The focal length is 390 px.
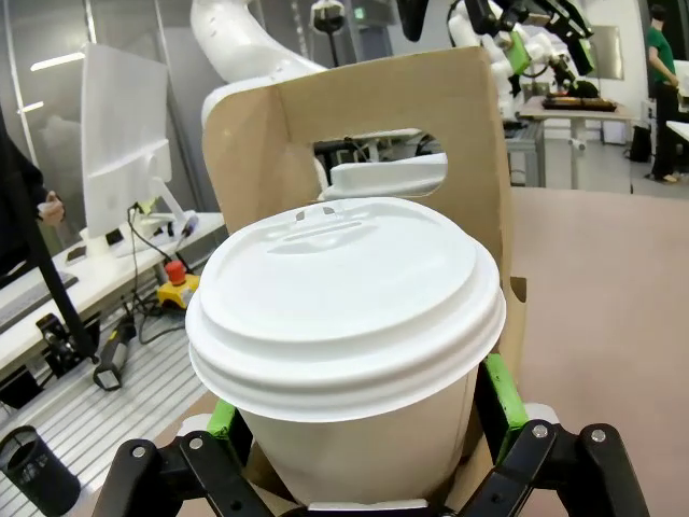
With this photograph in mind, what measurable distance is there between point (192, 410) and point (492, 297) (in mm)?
292

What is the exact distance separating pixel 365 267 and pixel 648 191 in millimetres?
3876

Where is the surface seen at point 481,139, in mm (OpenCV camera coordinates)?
(46, -43, 121)

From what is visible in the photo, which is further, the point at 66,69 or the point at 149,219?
the point at 66,69

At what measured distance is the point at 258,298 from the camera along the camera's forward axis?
0.094 m

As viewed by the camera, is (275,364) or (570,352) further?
(570,352)

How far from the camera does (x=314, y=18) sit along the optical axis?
1792mm

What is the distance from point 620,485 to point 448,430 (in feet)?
0.172

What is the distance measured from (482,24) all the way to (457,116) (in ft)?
0.879

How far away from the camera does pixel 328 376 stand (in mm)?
77

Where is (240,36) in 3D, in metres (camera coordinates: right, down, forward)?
(-0.173, -0.383, 0.556)

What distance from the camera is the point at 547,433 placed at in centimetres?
9.5

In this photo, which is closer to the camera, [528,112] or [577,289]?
[577,289]

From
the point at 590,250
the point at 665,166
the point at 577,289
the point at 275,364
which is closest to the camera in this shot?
the point at 275,364

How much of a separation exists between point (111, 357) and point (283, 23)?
152.69 inches

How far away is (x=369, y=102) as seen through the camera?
0.438ft

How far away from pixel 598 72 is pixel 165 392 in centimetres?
639.9

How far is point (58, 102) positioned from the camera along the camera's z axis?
1818 mm

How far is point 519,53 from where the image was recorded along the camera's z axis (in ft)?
0.987

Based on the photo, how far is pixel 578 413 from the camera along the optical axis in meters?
0.225

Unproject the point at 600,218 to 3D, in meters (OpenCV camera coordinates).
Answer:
(0.375, -0.072, 0.489)

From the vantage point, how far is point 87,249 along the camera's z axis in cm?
93.3

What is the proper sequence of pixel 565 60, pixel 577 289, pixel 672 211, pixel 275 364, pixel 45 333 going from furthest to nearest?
pixel 565 60 → pixel 45 333 → pixel 672 211 → pixel 577 289 → pixel 275 364
